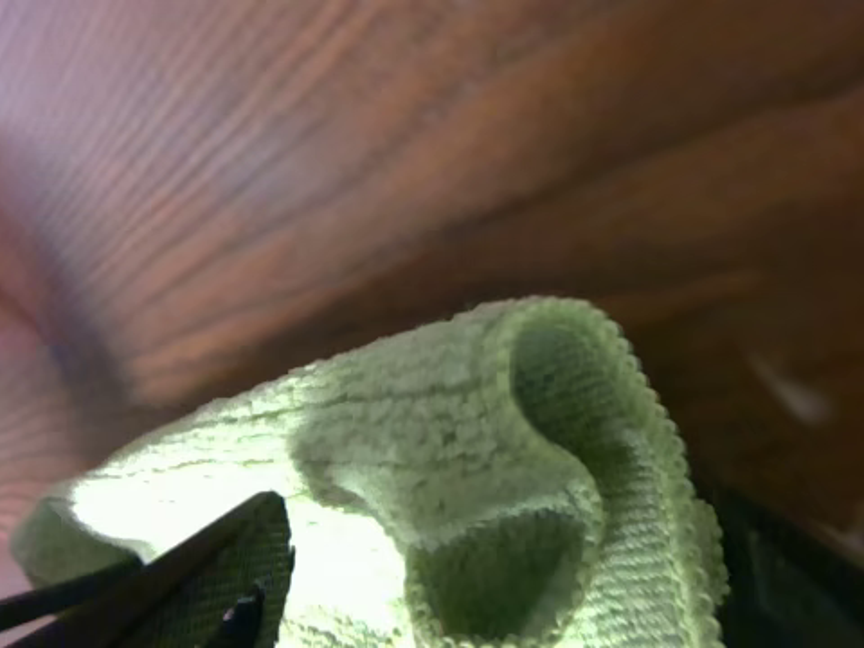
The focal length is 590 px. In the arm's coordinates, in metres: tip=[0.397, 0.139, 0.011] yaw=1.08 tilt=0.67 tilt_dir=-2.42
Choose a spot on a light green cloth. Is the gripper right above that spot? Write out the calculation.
Light green cloth: pixel (467, 450)
Going straight down, the gripper lands at: (562, 482)
Offset right in the picture: about 0.005 m, after correcting for the viewing angle (in raw pixels, the point is left of the landing spot)
Offset up in the picture: about 0.021 m
Picture right, in the arm's axes = (cos(yaw), sin(yaw)) = (cos(1.08), sin(1.08)) = (0.471, 0.882)
Picture up, in the arm's axes = (-sin(yaw), cos(yaw)) = (-0.882, 0.471)
Move = offset right * picture right + offset up * picture up = 0.005 * (0.471, 0.882) + 0.021 * (-0.882, 0.471) = (-0.016, 0.014) m
Target = tip + move = (0.397, 0.139) + (-0.016, 0.014) = (0.381, 0.153) m
Length of the move = sqrt((-0.016)^2 + 0.014^2) = 0.021 m
Lined up (within 0.02 m)? 0.021 >= 0.02, so no
